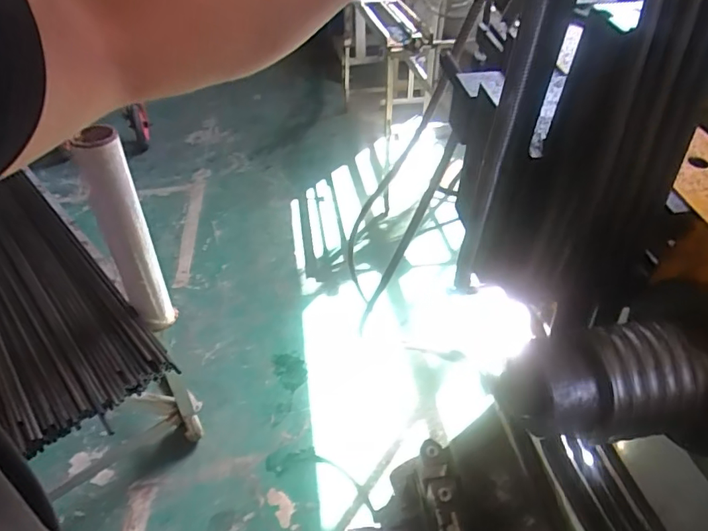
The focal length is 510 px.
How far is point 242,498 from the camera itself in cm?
150.2

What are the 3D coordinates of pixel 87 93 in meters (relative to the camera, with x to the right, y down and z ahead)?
(-0.151, -0.098, 0.290)

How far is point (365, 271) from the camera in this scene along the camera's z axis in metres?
2.368

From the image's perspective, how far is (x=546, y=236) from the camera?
43.2cm

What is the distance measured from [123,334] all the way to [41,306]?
0.799 ft

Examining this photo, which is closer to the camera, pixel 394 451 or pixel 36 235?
pixel 36 235

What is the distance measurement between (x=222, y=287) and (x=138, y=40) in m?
2.018

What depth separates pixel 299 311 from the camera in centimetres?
212.2

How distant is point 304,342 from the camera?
2.000 meters

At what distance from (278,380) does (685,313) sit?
1.584 metres

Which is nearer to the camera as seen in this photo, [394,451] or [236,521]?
[236,521]

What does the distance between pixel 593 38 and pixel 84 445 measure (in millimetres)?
1859

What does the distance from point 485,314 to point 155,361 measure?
4.283 feet

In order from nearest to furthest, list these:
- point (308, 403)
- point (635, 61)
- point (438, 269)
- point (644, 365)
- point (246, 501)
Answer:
point (635, 61)
point (644, 365)
point (246, 501)
point (308, 403)
point (438, 269)

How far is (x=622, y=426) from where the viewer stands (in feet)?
1.157

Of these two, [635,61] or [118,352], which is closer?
[635,61]

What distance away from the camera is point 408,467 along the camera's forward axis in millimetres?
1546

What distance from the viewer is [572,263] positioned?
437mm

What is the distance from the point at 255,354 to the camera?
6.318ft

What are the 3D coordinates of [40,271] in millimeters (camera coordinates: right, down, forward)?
(-792, 16, 1288)

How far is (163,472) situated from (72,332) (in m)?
0.647

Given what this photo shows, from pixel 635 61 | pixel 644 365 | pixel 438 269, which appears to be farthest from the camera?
pixel 438 269

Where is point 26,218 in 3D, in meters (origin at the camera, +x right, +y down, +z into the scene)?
(-0.877, -0.127, 1.365)
